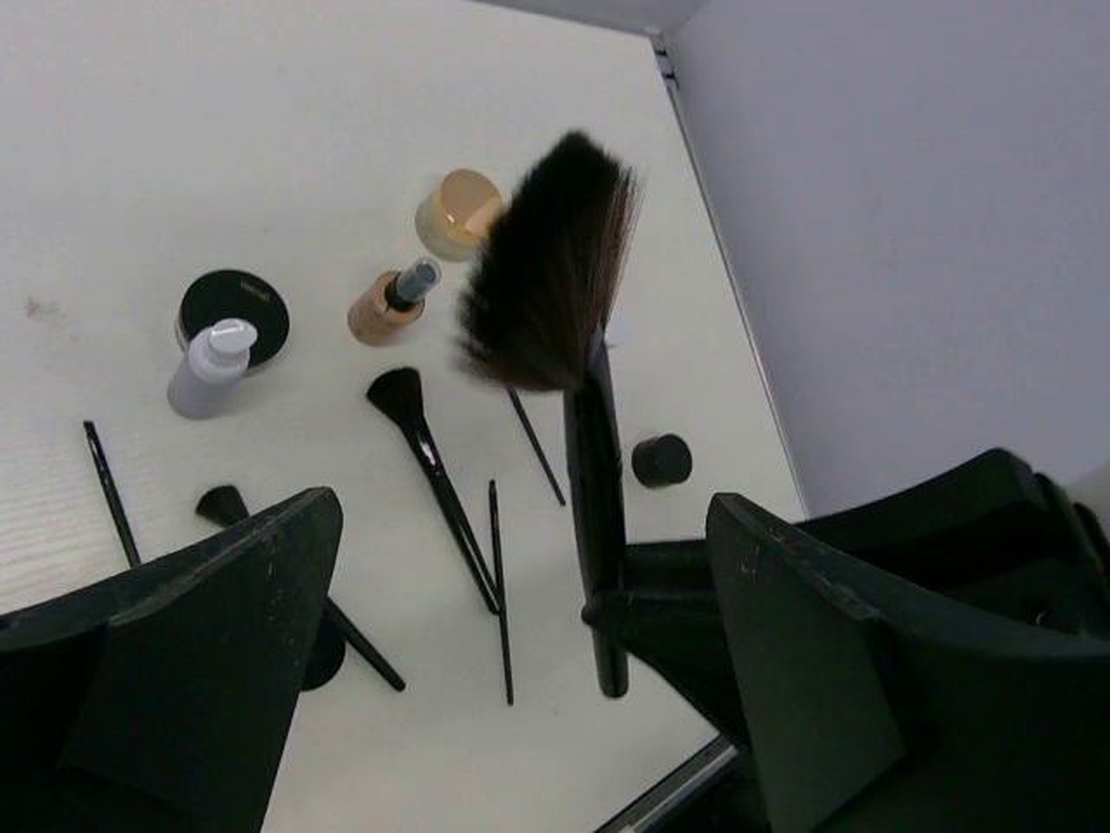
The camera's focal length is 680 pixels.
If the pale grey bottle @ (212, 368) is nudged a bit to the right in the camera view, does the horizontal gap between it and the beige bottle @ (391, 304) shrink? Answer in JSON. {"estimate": "yes"}
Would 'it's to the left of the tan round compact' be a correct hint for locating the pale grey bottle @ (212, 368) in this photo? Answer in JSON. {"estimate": "yes"}
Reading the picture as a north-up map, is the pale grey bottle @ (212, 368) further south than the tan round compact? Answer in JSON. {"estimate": "yes"}
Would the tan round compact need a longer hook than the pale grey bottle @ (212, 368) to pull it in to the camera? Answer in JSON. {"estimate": "yes"}
